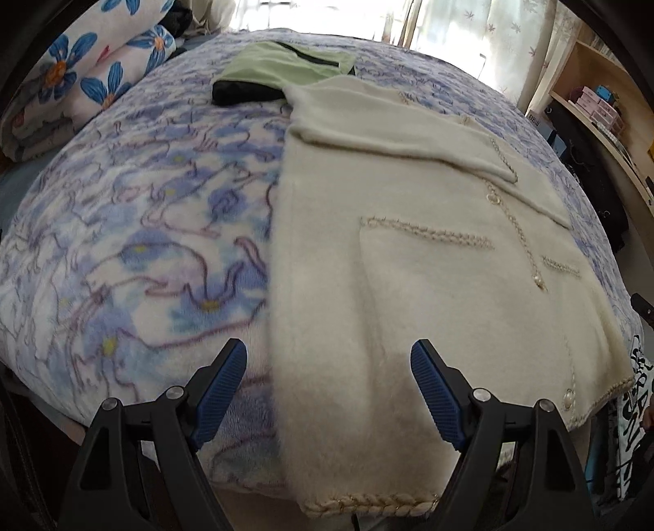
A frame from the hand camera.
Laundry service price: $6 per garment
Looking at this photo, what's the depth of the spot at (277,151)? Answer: Depth: 27.9 cm.
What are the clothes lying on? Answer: A bed with a floral cover
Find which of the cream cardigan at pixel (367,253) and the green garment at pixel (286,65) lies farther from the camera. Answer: The green garment is further.
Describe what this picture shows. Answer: A gripper with two blue-padded jaws faces a bed with a floral cover, where a cream garment is laid out near a green and black one.
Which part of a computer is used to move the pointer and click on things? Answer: The mouse or touchpad
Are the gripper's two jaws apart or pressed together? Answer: The two jaws are apart.
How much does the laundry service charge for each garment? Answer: The laundry service charges $6 per garment.
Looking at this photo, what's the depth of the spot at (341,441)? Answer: 12.1 cm, roughly.
